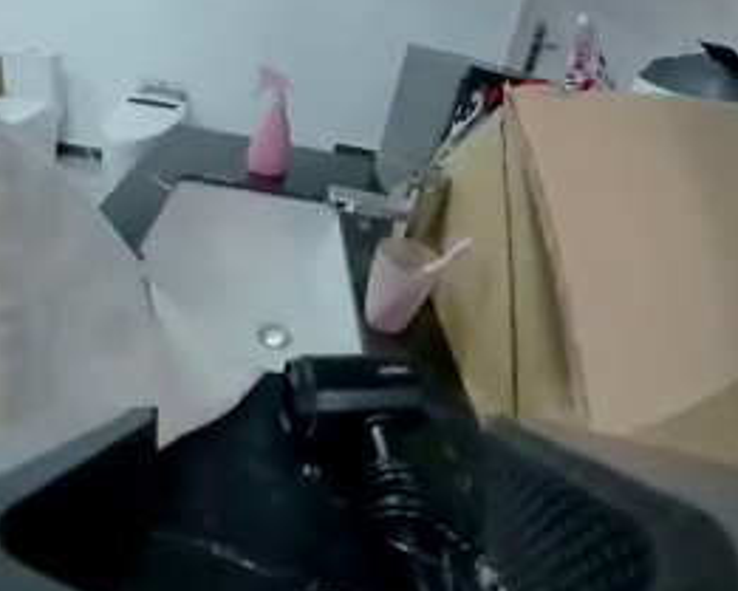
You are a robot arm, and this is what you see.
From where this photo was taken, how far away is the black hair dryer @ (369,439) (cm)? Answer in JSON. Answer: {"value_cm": 35.4}
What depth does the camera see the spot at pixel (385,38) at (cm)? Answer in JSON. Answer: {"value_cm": 223.6}
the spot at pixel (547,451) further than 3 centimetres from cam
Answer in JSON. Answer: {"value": true}
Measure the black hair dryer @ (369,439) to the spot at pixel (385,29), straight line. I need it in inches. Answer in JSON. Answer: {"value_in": 98.0}
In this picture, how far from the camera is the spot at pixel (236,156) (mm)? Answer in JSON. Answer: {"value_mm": 838}
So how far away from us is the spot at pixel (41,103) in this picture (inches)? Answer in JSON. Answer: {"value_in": 74.9}
